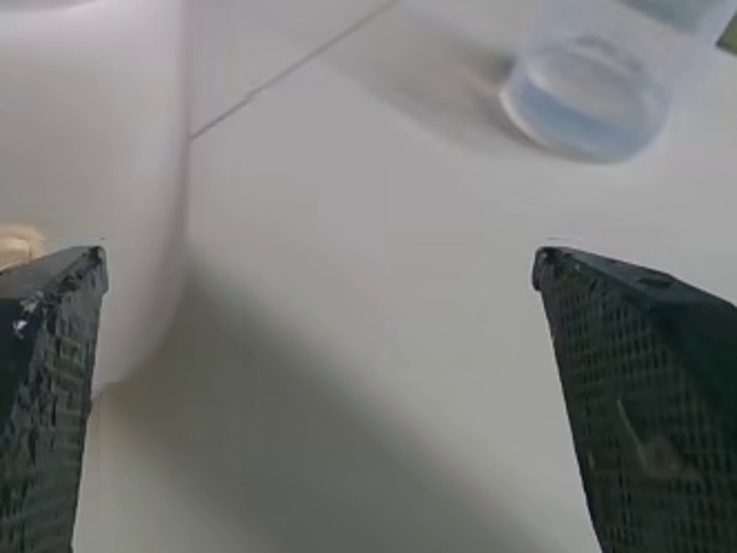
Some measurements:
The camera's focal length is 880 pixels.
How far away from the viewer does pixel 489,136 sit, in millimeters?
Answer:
474 mm
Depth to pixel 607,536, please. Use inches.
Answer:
3.6 in
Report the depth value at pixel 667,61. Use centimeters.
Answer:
45.6 cm
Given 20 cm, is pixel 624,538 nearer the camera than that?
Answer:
Yes
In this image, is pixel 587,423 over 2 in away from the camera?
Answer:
Yes
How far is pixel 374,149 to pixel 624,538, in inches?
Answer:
14.4 in
